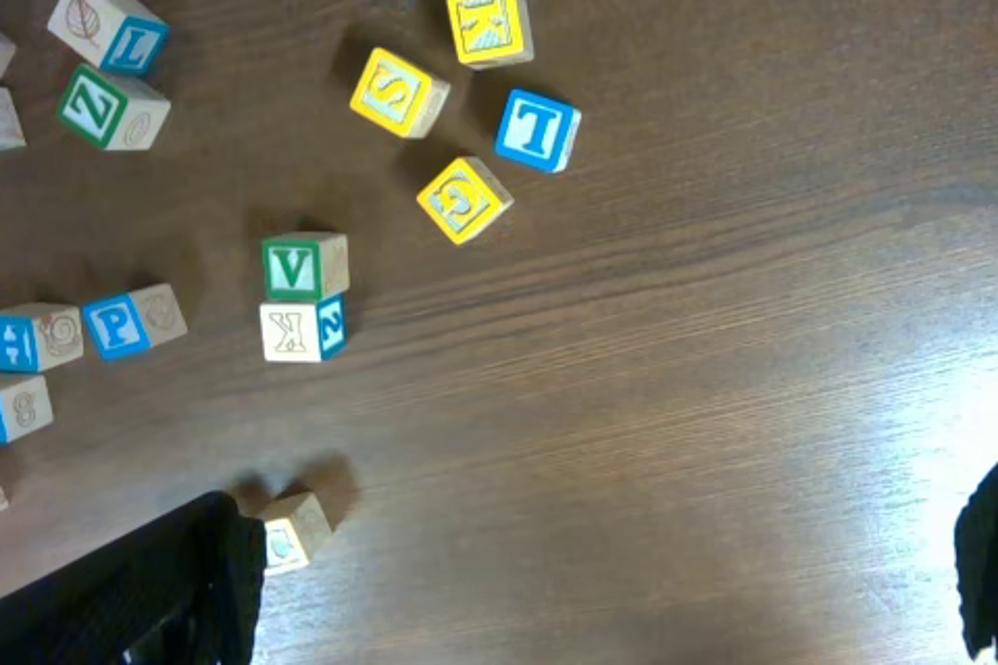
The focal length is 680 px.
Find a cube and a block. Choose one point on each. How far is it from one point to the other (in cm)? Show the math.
Cube: at (115, 111), depth ≈ 32.4 cm
Block: at (103, 19), depth ≈ 31.5 cm
Offset across the image ≈ 4.1 cm
Depth offset = 32.4 - 31.5 = 0.9 cm
Total distance = √(offset across the image² + depth offset²) = √(4.1² + 0.9²) = 4.2 cm
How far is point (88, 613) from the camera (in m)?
0.063
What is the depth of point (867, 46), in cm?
31.1
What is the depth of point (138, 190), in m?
0.364
